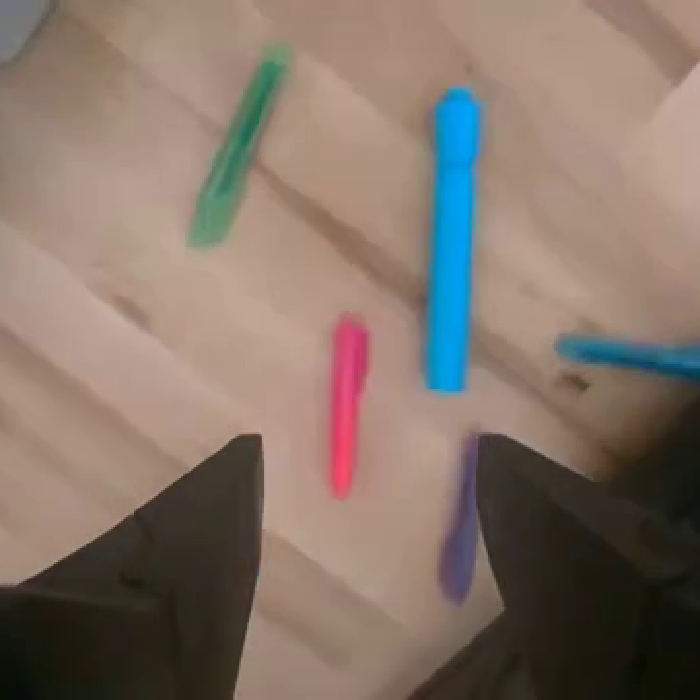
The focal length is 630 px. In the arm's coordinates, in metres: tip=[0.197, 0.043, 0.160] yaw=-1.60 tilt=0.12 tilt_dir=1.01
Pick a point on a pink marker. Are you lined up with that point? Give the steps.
Pink marker: pixel (349, 333)
Going straight down, the gripper lands at: (384, 280)
Offset right in the picture ≈ -0.015 m
Offset up in the picture ≈ -0.023 m
Picture right, in the arm's axes = (cos(yaw), sin(yaw)) = (cos(-1.60), sin(-1.60)) = (-0.029, -1.000)
Picture up, in the arm's axes = (-sin(yaw), cos(yaw)) = (1.000, -0.029)
Move = offset right * picture right + offset up * picture up = -0.015 * (-0.029, -1.000) + (-0.023) * (1.000, -0.029) = (-0.023, 0.016) m
New position = tip + move = (0.197, 0.043) + (-0.023, 0.016) = (0.174, 0.059) m
Length of the move = sqrt((-0.023)^2 + 0.016^2) = 0.028 m
Lined up (within 0.02 m)? 0.028 >= 0.02, so no
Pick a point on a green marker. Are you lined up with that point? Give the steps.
Green marker: pixel (232, 162)
Going straight down, the gripper lands at: (384, 280)
Offset right in the picture ≈ -0.064 m
Offset up in the picture ≈ 0.050 m
Picture right, in the arm's axes = (cos(yaw), sin(yaw)) = (cos(-1.60), sin(-1.60)) = (-0.029, -1.000)
Picture up, in the arm's axes = (-sin(yaw), cos(yaw)) = (1.000, -0.029)
Move = offset right * picture right + offset up * picture up = -0.064 * (-0.029, -1.000) + 0.050 * (1.000, -0.029) = (0.052, 0.063) m
New position = tip + move = (0.197, 0.043) + (0.052, 0.063) = (0.249, 0.106) m
Length of the move = sqrt(0.052^2 + 0.063^2) = 0.082 m
Lined up (within 0.02 m)? 0.082 >= 0.02, so no
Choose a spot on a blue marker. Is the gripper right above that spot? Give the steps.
Blue marker: pixel (457, 117)
Going straight down, the gripper lands at: (384, 280)
Offset right in the picture ≈ 0.026 m
Offset up in the picture ≈ 0.067 m
Picture right, in the arm's axes = (cos(yaw), sin(yaw)) = (cos(-1.60), sin(-1.60)) = (-0.029, -1.000)
Picture up, in the arm's axes = (-sin(yaw), cos(yaw)) = (1.000, -0.029)
Move = offset right * picture right + offset up * picture up = 0.026 * (-0.029, -1.000) + 0.067 * (1.000, -0.029) = (0.066, -0.028) m
New position = tip + move = (0.197, 0.043) + (0.066, -0.028) = (0.263, 0.015) m
Length of the move = sqrt(0.066^2 + (-0.028)^2) = 0.072 m
Lined up (within 0.02 m)? 0.072 >= 0.02, so no
